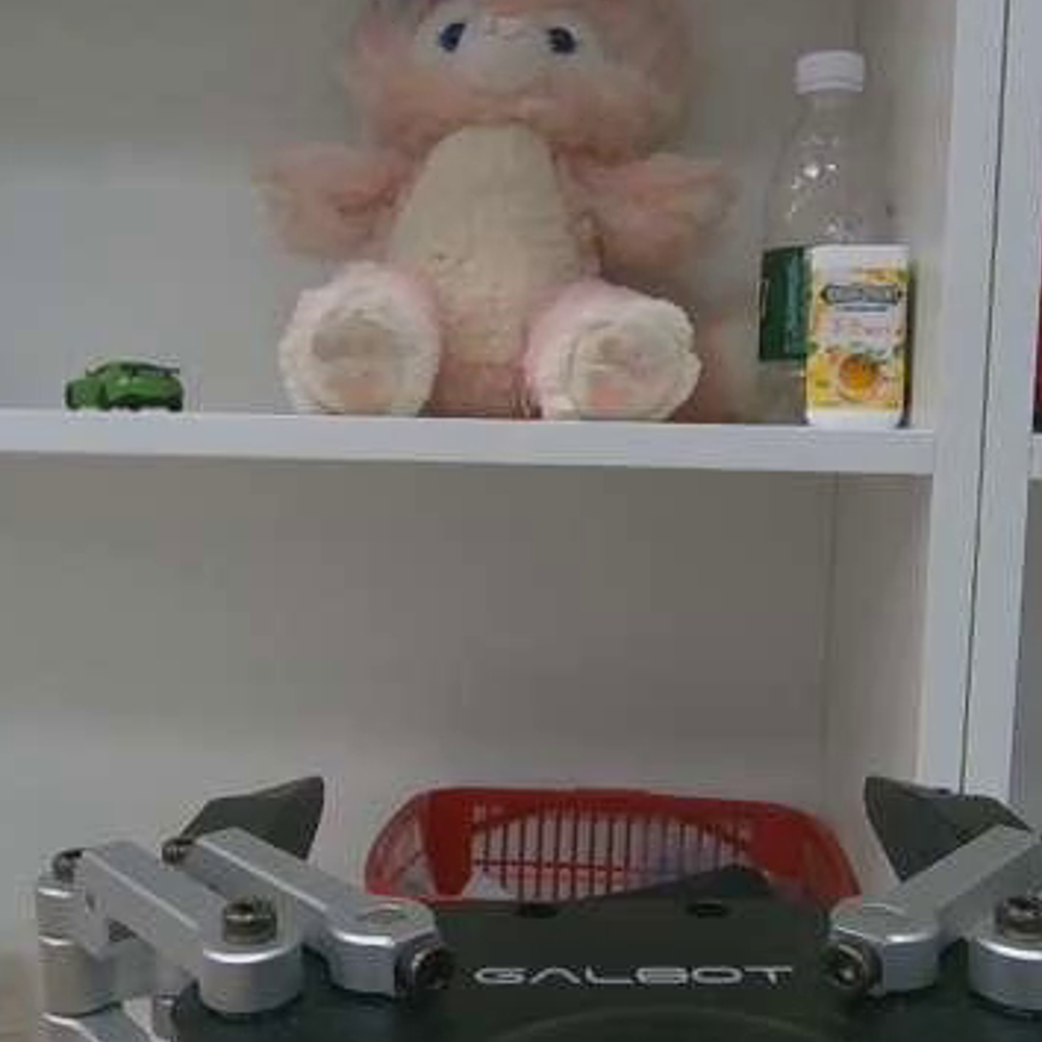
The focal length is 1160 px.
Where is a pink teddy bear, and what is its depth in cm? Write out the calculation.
Pixel: (510, 186)
Edge pixels: (263, 173), (725, 183)
Span in the image = √((725 − 263)² + (183 − 173)²) = 462 px
Real span ≈ 24.1 cm
Distance from the camera = focal length × real span / span in the image = 1160 × 24.1 / 462 = 60.5 cm
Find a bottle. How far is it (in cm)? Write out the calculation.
Pixel: (858, 304)
Edge pixels: (810, 337), (905, 337)
Span in the image = 905 − 810 = 95 px
Real span ≈ 4.0 cm
Distance from the camera = focal length × real span / span in the image = 1160 × 4.0 / 95 = 48.8 cm
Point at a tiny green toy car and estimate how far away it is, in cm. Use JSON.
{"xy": [116, 384], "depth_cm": 54.8}
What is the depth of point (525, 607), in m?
0.728
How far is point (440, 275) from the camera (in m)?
0.578
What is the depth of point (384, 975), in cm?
12.9
